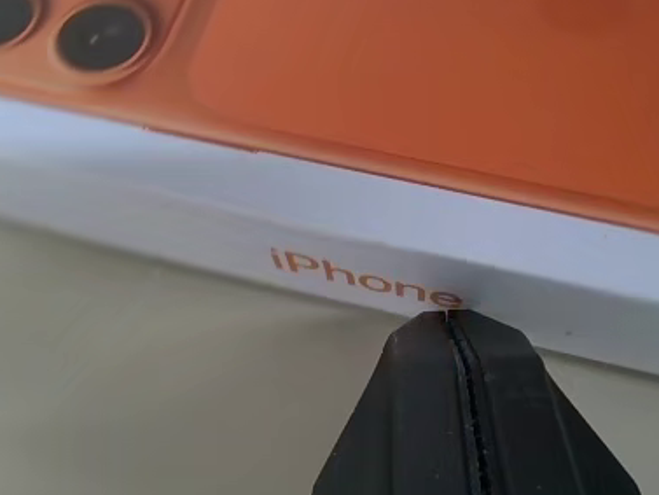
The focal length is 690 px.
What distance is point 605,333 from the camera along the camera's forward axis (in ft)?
0.288

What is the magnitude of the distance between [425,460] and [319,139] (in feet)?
0.144

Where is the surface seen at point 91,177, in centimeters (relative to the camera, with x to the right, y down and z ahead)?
(-3.0, -0.9, 9.0)

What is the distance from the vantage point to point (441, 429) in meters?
0.066

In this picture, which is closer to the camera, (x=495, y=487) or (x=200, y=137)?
(x=495, y=487)

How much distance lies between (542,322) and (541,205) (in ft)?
0.055

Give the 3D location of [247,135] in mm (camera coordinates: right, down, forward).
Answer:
(-10, -14, 90)

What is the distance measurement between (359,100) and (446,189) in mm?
17

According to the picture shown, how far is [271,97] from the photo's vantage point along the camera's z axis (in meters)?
0.092

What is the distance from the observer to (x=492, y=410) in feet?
0.220

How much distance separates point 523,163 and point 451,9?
2.6cm

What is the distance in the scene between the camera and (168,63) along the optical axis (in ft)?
0.314

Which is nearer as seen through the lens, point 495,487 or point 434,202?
point 495,487

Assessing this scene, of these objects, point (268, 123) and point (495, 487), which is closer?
point (495, 487)

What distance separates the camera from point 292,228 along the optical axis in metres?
0.085

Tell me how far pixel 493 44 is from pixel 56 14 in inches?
2.41

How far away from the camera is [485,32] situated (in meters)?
0.095

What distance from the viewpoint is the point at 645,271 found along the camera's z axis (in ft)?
0.259

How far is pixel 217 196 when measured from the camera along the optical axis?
0.087m

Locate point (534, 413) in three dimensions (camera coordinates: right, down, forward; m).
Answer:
(0.020, 0.017, 0.067)

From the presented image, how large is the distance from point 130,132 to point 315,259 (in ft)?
0.095
